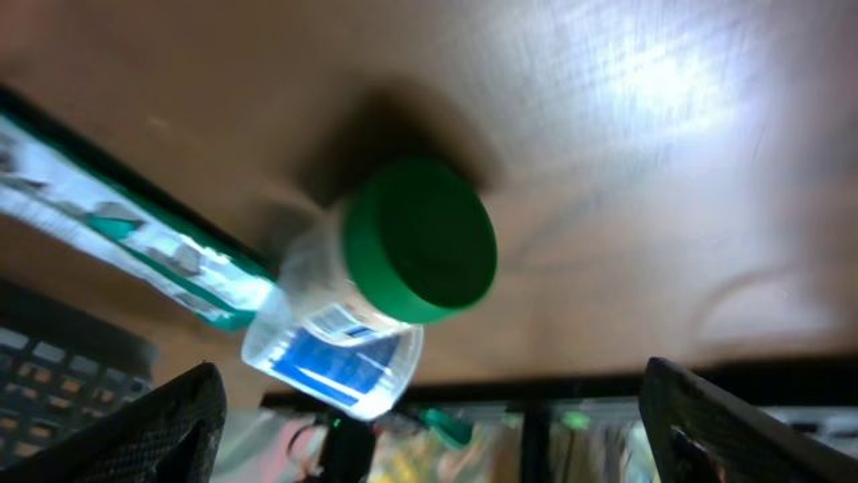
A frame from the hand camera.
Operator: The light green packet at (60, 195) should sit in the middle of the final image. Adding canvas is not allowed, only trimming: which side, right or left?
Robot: Right.
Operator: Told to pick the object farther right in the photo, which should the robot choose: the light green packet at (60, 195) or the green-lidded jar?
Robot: The green-lidded jar.
